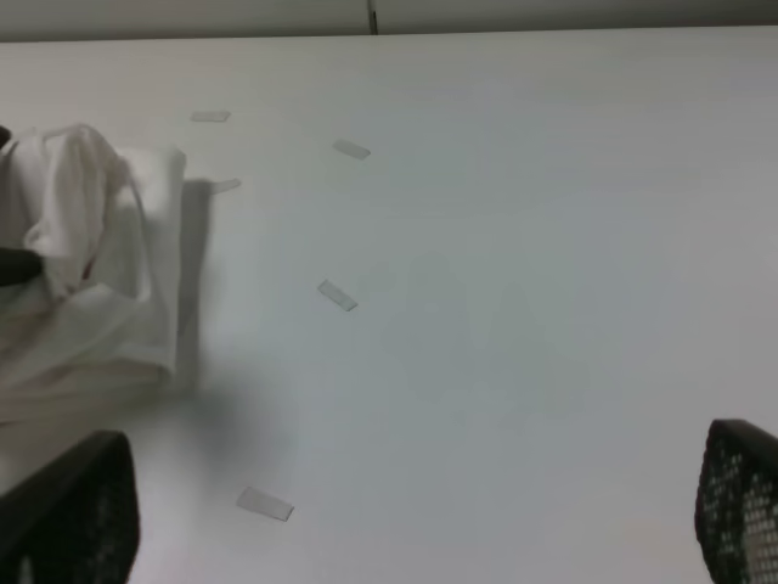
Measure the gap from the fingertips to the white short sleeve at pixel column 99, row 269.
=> 31 centimetres
